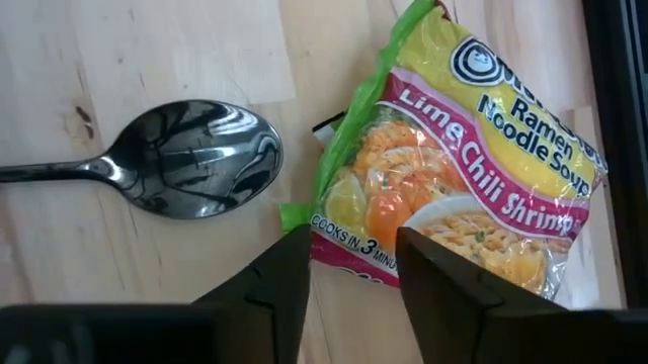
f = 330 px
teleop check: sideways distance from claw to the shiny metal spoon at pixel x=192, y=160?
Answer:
Left: 51mm.
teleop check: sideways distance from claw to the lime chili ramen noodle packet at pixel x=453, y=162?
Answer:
Right: 39mm.
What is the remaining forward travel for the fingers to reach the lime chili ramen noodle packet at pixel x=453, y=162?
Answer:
25mm.
